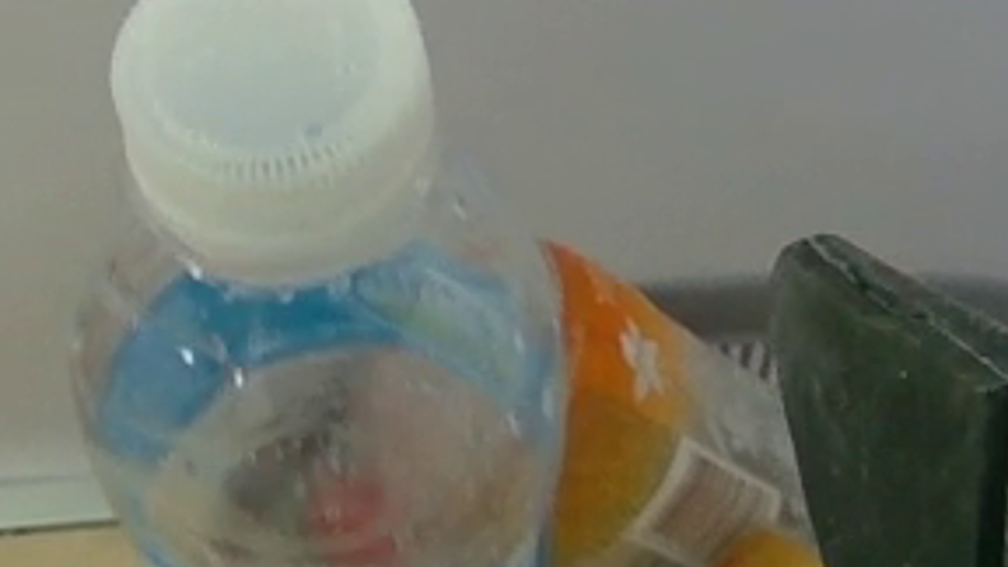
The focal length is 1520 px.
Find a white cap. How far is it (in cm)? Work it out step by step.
Pixel: (271, 68)
Edge pixels: (126, 139), (427, 76)
Apparent size = √((427 - 126)² + (139 - 76)²) = 308 px
True size ≈ 3.0 cm
Distance = focal length · true size / apparent size = 1520 · 3.0 / 308 = 14.8 cm
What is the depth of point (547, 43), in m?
0.484
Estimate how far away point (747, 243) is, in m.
0.577
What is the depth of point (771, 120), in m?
0.525
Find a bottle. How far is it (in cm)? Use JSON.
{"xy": [313, 358], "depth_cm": 17.8}
